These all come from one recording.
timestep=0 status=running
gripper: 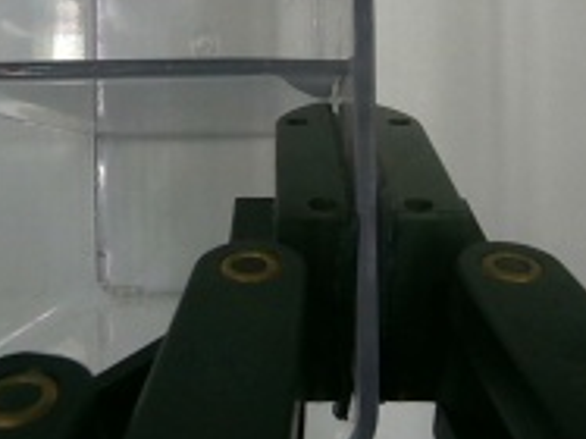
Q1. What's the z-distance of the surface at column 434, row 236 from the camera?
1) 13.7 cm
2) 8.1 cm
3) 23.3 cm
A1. 2

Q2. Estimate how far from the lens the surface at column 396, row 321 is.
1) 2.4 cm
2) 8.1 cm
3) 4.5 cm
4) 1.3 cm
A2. 2

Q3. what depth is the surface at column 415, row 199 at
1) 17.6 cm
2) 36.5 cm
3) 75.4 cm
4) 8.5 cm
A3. 4

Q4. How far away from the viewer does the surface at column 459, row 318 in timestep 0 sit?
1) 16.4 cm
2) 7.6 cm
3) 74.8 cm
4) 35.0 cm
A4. 2

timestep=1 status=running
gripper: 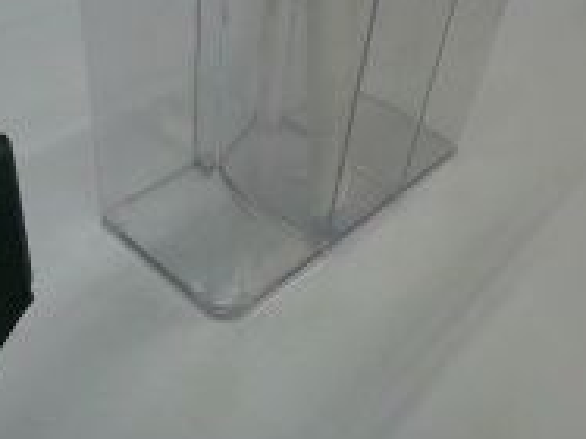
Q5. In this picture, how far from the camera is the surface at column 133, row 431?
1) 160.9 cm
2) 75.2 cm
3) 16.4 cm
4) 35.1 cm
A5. 3

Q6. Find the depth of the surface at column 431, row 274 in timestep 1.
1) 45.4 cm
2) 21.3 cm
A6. 2

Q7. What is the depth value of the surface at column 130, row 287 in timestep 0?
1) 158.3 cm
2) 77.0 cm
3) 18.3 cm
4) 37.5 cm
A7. 3

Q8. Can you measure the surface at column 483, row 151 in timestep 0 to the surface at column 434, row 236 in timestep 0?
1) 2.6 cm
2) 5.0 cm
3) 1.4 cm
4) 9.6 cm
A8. 4

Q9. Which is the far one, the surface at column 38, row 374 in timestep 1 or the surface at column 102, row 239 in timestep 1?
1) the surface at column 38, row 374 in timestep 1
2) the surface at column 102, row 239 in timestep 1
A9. 2

